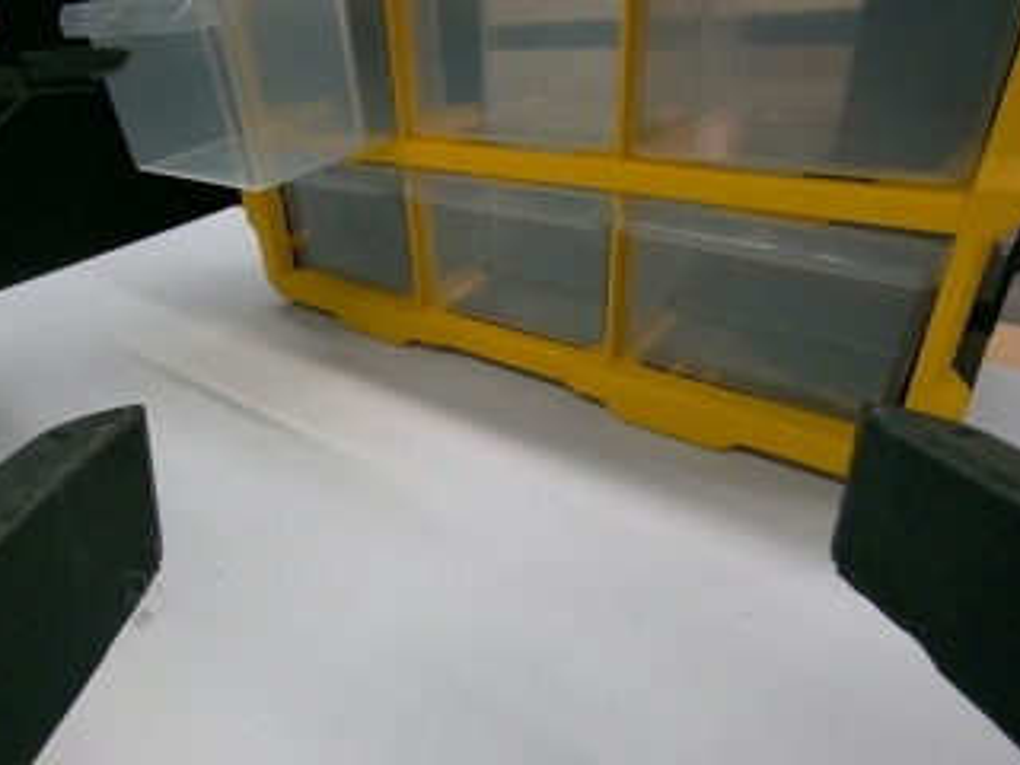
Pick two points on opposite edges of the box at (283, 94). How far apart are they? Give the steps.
Actual size ~ 13.2 cm
Opposite edges: (113, 94), (390, 94)
Size in the image = 390 - 113 = 277 px
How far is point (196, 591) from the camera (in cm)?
26.3
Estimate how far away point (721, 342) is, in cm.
29.8
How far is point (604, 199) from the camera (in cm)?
29.2
